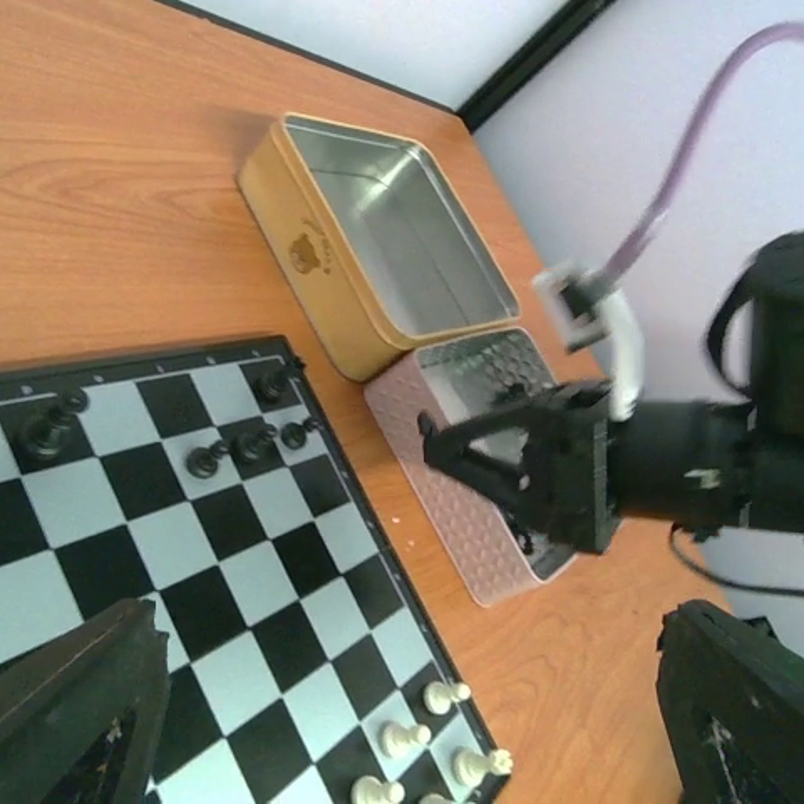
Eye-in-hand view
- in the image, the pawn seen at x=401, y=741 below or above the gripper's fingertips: Below.
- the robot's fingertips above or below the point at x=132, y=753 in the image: Above.
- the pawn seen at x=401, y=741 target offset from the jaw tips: Left 0.005 m / down 0.202 m / forward 0.141 m.
